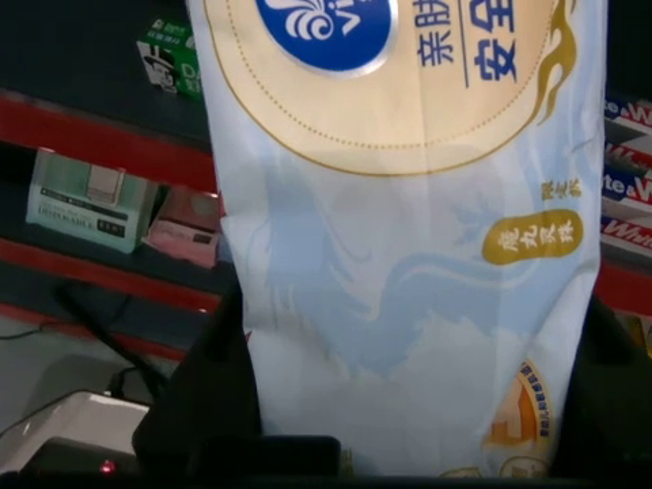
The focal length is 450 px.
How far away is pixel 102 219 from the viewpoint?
2.395ft

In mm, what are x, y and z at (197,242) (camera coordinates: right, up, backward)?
(-202, 3, -730)

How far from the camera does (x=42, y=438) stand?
0.889 meters

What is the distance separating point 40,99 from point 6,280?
3.077 feet

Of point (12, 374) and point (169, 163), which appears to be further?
point (12, 374)

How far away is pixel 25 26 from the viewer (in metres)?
0.393

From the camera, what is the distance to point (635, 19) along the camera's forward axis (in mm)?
434

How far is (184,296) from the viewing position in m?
0.750

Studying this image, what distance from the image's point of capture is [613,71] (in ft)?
1.408

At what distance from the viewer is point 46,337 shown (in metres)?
1.181

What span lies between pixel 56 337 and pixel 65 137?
3.209 feet

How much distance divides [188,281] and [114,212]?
15.3 cm

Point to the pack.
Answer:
(406, 232)

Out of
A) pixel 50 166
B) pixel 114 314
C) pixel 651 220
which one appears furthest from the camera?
pixel 114 314

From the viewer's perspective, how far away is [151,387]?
3.484ft

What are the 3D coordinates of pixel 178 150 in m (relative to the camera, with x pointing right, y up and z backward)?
(-0.114, 0.073, -0.359)

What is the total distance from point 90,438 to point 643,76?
103.3cm

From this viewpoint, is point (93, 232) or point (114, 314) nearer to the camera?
point (93, 232)
